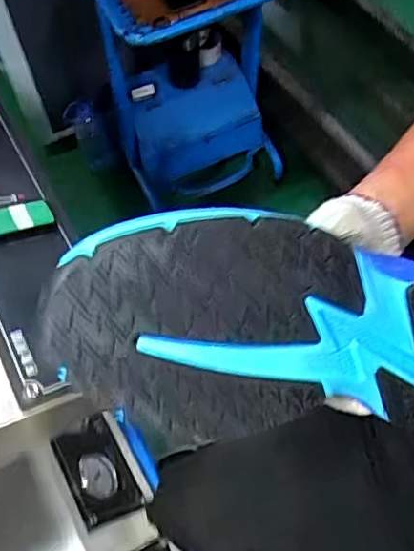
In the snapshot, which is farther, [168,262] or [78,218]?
[78,218]

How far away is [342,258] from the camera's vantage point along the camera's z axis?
0.23 meters

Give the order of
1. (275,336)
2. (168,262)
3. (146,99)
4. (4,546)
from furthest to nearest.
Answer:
1. (146,99)
2. (4,546)
3. (275,336)
4. (168,262)

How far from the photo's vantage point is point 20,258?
449 mm

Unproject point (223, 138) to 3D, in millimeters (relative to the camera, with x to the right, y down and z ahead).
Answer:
(45, -368, 1514)

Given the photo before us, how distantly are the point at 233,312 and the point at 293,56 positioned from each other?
1.39m

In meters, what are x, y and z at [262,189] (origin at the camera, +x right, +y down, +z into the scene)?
(0.156, -0.242, 1.590)

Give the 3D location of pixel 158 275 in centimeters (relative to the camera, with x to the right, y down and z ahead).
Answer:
(-1.8, 0.0, 21.0)

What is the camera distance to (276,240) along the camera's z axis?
0.21 m

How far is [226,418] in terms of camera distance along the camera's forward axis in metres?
0.24

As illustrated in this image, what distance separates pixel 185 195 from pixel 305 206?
13.33 inches

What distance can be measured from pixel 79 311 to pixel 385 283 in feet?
0.43

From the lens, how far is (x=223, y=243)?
0.21 meters

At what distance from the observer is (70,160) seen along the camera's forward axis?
4.871 ft

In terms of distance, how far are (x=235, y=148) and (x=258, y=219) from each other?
1362mm

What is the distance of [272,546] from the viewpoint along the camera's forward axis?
0.55 meters

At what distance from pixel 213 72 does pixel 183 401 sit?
1.42 meters

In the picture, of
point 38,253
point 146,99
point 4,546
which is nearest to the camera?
point 38,253

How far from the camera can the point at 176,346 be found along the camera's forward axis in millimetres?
220

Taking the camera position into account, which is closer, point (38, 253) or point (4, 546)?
point (38, 253)

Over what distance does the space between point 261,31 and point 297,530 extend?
1.18 m

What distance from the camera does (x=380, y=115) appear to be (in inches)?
61.89

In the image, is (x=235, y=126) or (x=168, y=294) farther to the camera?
(x=235, y=126)
